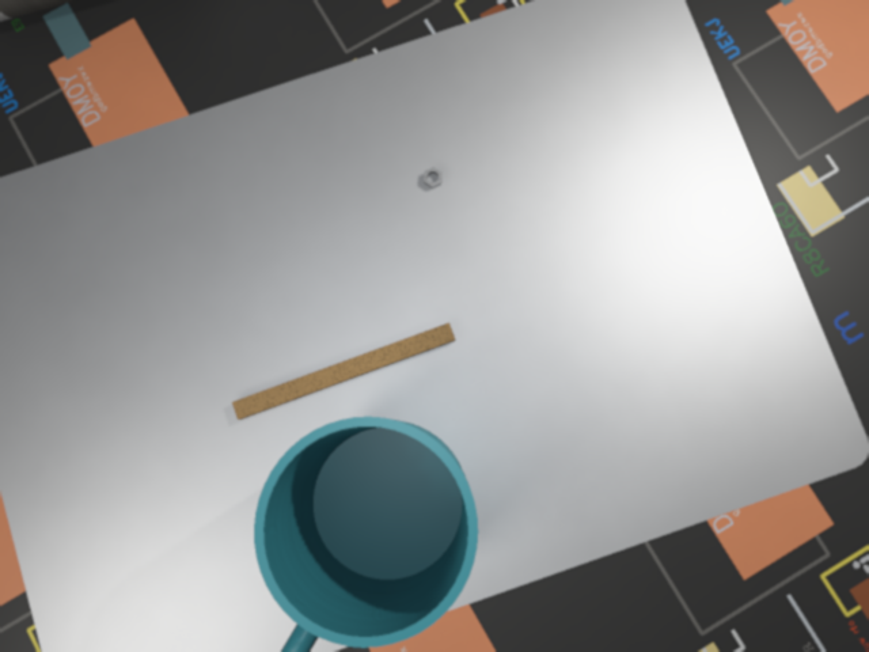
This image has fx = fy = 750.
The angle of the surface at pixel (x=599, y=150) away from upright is 90°.
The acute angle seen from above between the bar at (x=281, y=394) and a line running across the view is 20°.
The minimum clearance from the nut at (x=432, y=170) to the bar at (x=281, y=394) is 0.075 metres.
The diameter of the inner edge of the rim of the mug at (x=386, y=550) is 0.078 metres.
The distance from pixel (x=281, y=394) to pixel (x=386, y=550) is 0.096 metres.
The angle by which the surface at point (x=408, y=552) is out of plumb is 90°.
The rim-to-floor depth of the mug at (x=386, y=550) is 0.103 metres.
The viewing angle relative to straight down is 8°.
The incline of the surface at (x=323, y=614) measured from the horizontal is 90°.
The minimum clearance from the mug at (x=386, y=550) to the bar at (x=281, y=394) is 0.024 metres.
